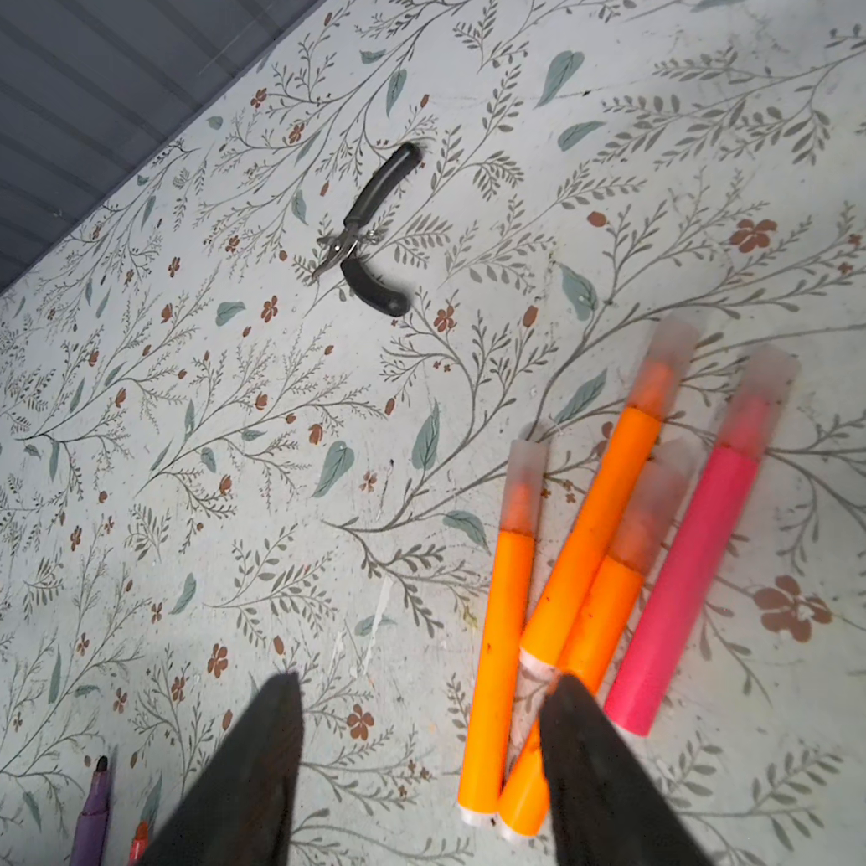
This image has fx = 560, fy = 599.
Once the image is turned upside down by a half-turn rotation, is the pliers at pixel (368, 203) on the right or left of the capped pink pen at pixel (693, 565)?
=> right
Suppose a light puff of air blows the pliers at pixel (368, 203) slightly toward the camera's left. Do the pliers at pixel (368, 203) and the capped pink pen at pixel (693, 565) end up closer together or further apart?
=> further apart
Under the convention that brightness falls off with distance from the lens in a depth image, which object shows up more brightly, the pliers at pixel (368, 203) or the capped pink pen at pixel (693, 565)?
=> the capped pink pen
